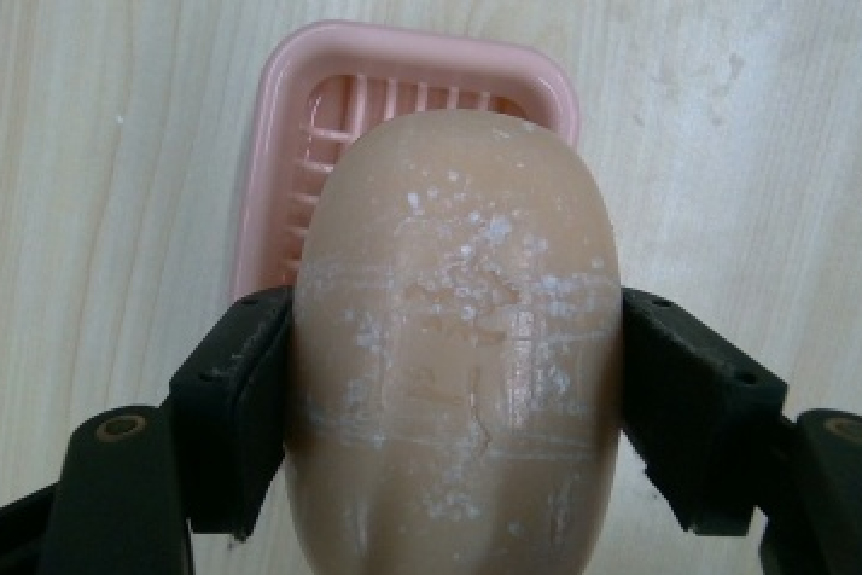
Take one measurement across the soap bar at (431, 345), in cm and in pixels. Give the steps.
True size ≈ 5.0 cm
Opposite edges: (293, 345), (619, 345)
Apparent size = 619 - 293 = 326 px
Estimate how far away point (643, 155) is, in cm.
16.2
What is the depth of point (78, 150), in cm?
17.4
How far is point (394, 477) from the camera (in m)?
0.07
